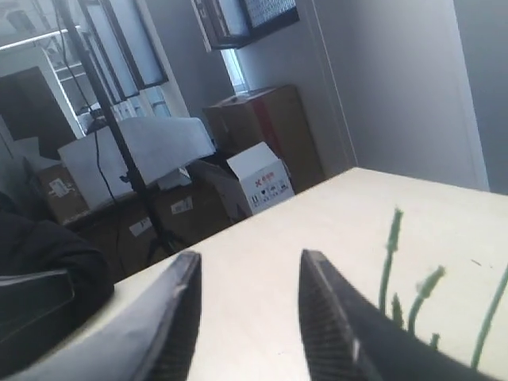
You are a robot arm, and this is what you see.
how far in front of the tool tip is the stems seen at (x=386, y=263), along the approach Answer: 33.6 centimeters
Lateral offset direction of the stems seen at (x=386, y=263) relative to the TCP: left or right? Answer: Right
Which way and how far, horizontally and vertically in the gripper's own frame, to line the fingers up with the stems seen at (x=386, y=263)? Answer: Right: 17.9 centimeters / down: 21.5 centimeters
